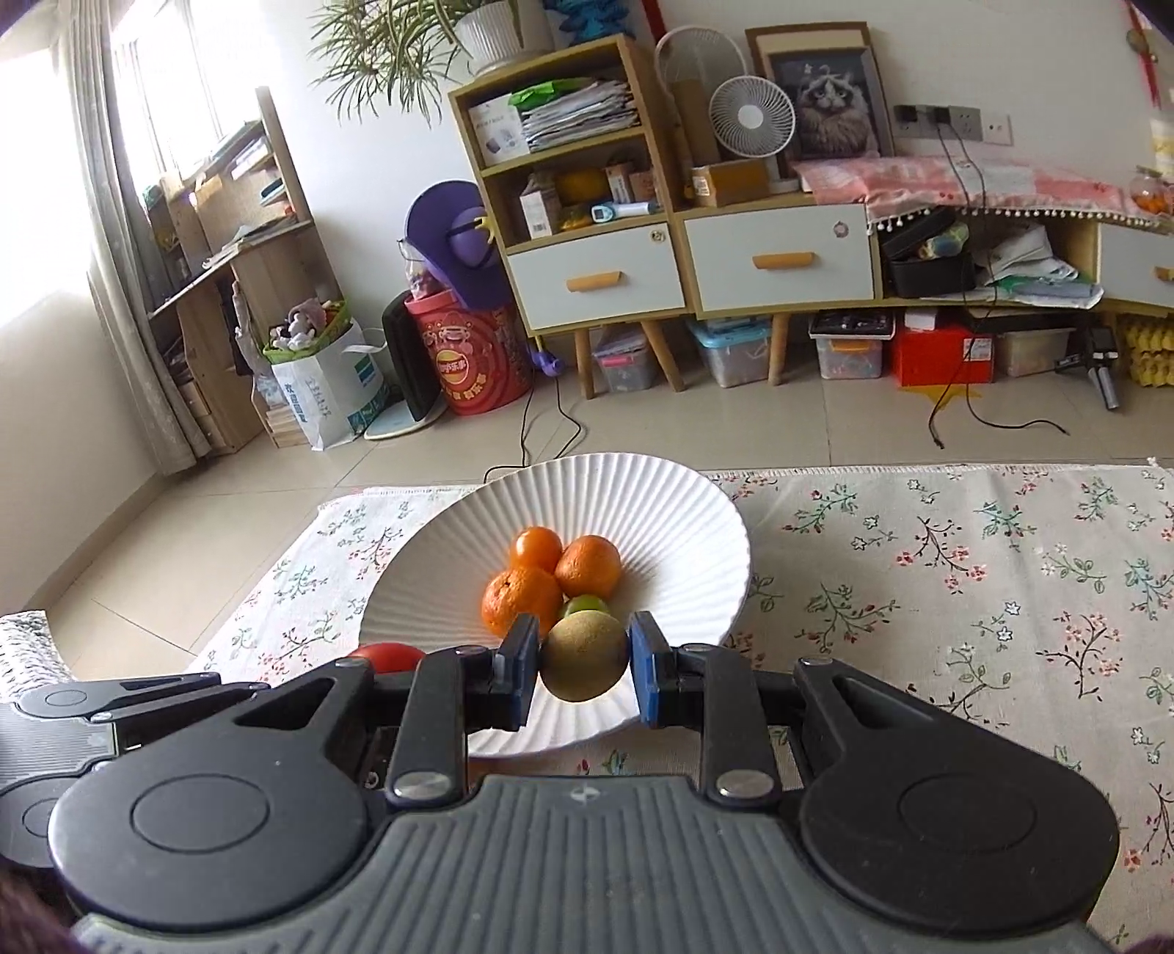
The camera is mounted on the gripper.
Prompt: Does the brown kiwi at (585, 656) measure wider than 5cm across?
Response: no

Prompt: What's the camera's distance to the brown kiwi at (585, 656)? Tell me briefly.
Response: Somewhere near 13.1cm.

Prompt: what is distance between the brown kiwi at (585, 656) and the white ribbed plate at (661, 514)
Tell me briefly.
Response: roughly 18.4cm

Prompt: In this picture, how far from the camera is the white ribbed plate at (661, 514)? Answer in a sentence.
Response: That's 30.8cm.

